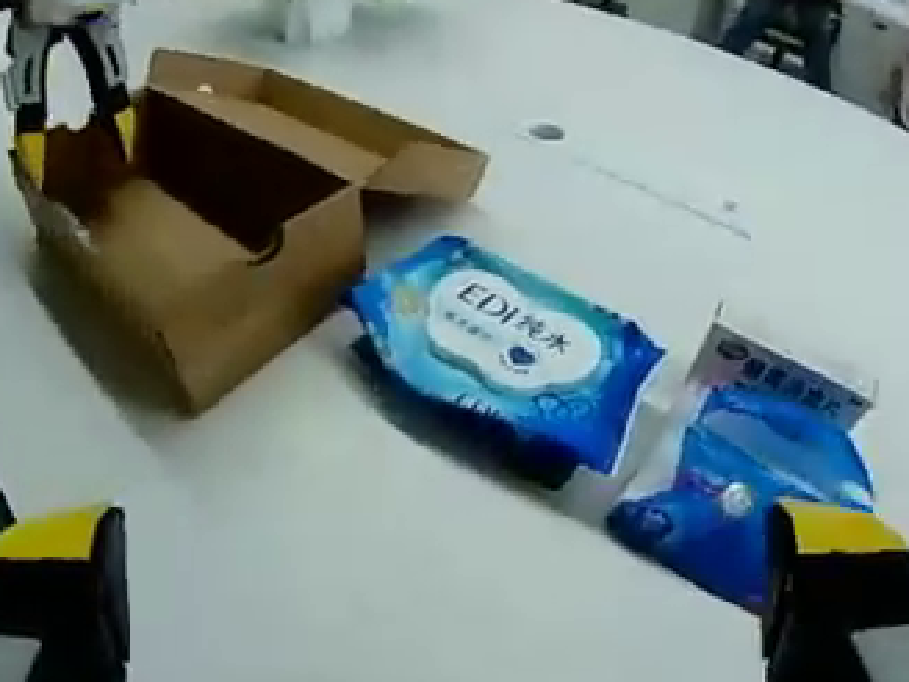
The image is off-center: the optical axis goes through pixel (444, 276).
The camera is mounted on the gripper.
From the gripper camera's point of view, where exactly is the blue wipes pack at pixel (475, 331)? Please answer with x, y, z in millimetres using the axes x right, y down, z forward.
(19, 42, 335)
